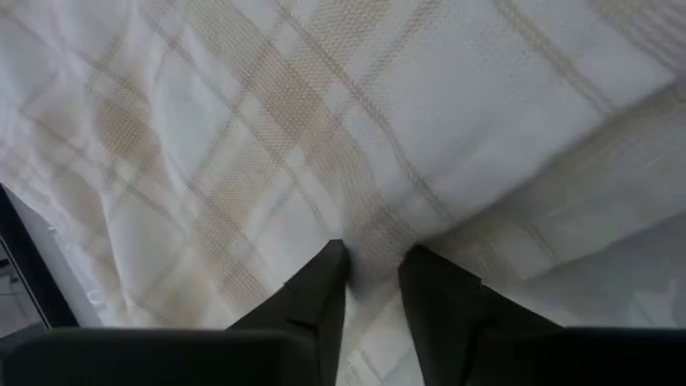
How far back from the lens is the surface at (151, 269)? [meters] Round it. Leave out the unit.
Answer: 0.15
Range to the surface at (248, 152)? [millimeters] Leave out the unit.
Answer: 122
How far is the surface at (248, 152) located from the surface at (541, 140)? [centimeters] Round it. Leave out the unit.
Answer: 9
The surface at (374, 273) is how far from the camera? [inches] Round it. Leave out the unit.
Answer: 4
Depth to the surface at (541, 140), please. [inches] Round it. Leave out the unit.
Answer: 3
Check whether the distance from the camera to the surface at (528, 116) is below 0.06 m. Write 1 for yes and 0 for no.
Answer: 0
